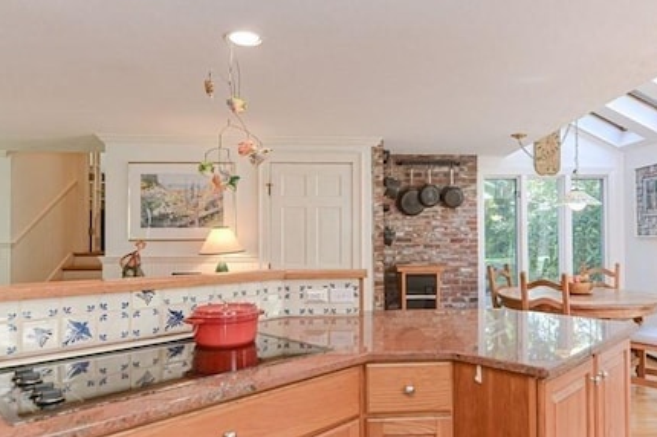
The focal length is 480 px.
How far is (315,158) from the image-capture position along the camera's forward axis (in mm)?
4386

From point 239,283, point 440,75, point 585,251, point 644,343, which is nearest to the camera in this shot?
point 239,283

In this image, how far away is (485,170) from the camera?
215 inches

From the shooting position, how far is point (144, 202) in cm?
439

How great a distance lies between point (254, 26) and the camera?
2.04 meters

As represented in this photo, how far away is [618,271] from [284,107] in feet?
11.1

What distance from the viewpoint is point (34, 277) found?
573 cm

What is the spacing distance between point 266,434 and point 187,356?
403 mm

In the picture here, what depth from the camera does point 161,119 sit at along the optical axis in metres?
3.73

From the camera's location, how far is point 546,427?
136 cm

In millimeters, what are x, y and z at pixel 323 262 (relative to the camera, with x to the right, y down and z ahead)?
(-33, 392, 4376)

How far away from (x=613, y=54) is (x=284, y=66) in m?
1.60

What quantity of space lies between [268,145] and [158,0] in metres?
2.64

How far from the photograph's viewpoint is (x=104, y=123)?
3.89 m

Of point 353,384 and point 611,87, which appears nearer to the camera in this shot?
point 353,384

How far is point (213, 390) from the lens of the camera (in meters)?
1.22

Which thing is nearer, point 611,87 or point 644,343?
point 611,87

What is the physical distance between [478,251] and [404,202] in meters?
1.04

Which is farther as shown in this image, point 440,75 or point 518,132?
point 518,132

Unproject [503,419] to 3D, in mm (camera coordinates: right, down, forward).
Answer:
(542, 622, 1436)

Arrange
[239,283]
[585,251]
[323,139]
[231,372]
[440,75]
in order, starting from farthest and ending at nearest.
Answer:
[585,251], [323,139], [440,75], [239,283], [231,372]

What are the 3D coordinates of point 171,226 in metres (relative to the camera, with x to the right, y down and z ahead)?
(-1.34, 0.08, 4.40)

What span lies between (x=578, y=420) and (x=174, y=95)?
275 cm
